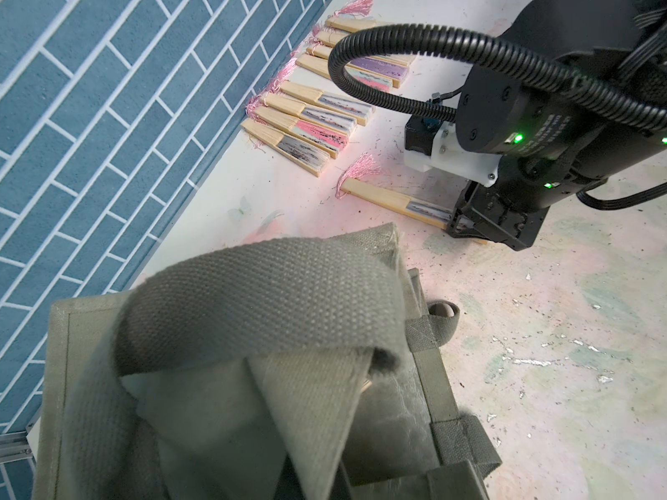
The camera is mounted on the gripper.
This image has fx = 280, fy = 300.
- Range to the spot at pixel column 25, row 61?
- Roughly 31.0 cm
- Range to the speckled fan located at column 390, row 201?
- Roughly 40.9 cm
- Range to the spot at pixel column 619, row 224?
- Roughly 33.6 cm
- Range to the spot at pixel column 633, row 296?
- Roughly 31.0 cm
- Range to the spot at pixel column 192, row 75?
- Roughly 46.0 cm
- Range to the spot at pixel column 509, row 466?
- Roughly 28.1 cm
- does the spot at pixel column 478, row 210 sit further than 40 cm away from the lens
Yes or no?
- No
